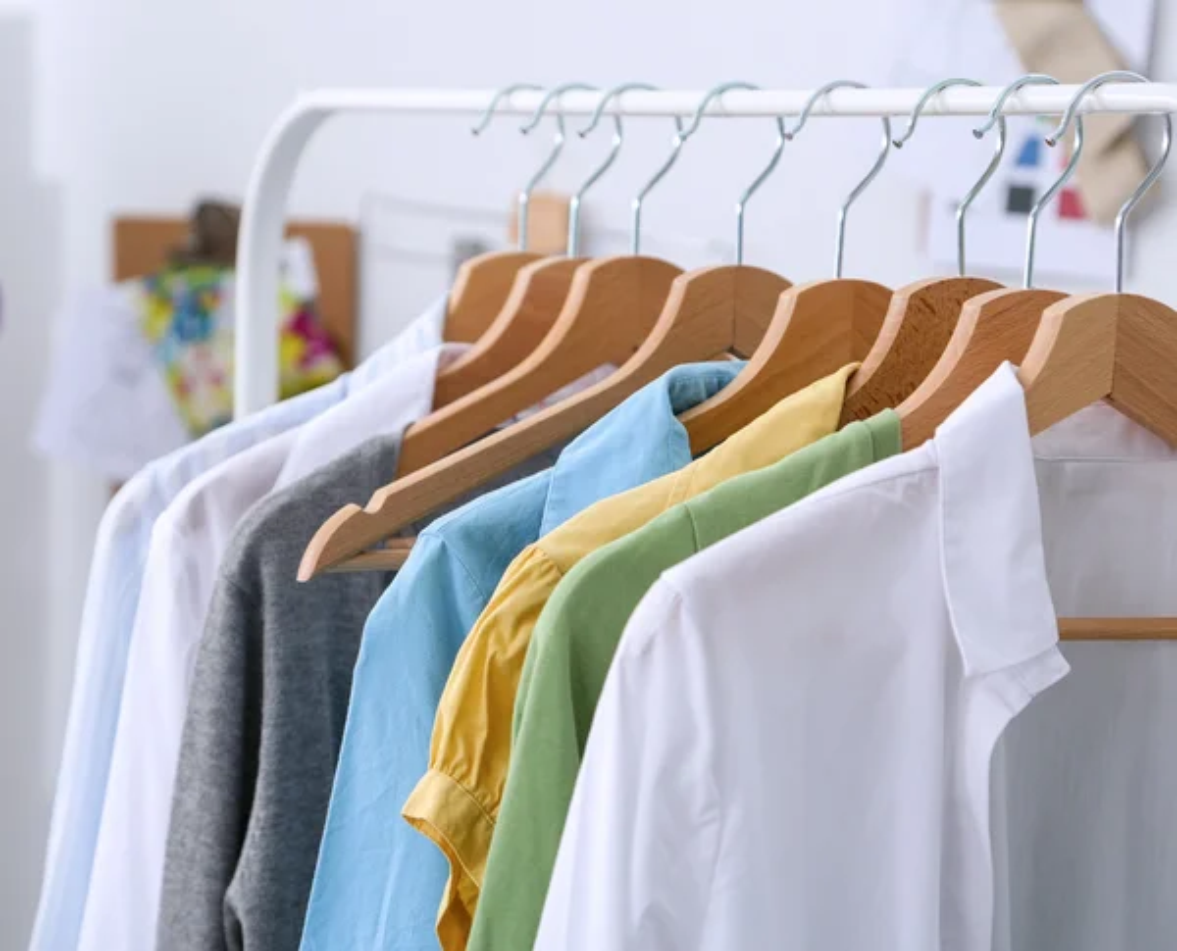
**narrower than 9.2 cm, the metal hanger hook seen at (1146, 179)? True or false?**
true

